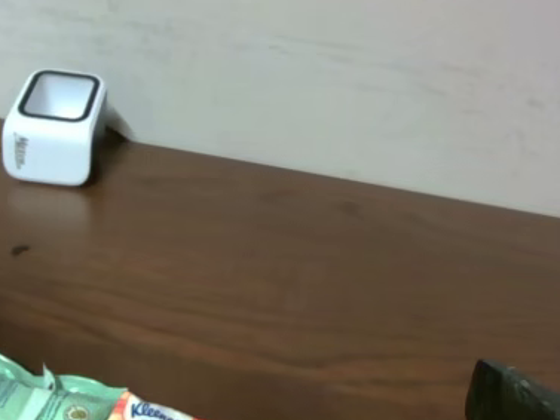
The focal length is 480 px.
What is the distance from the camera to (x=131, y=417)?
0.742 ft

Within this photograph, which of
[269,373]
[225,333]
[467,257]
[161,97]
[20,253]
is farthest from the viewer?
[161,97]

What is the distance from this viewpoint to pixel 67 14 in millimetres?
531

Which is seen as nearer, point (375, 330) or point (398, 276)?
point (375, 330)

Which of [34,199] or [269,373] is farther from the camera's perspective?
[34,199]

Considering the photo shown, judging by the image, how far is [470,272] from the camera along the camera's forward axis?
484 mm

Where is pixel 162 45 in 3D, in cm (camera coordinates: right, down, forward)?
(-13.5, -18.8, 54.4)

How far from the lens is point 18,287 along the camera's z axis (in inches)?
13.08

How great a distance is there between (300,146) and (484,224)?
0.751 feet

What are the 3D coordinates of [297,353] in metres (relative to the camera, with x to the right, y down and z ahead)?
(0.012, 0.101, 0.337)

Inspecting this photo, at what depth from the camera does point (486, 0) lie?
521 millimetres

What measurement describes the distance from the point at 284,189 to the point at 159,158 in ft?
0.51

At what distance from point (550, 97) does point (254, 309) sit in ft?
1.36

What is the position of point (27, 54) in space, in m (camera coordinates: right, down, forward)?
(-0.303, -0.188, 0.551)

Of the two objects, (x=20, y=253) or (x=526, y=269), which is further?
(x=526, y=269)

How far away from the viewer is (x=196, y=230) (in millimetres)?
450

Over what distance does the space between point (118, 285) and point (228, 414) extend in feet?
0.45

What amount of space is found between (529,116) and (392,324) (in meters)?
0.33

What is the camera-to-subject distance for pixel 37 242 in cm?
38.3

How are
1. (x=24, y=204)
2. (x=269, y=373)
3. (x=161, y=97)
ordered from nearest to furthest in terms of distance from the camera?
(x=269, y=373) < (x=24, y=204) < (x=161, y=97)

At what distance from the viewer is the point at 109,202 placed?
0.46m

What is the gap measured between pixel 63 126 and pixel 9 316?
0.21m

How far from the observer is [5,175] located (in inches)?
18.36
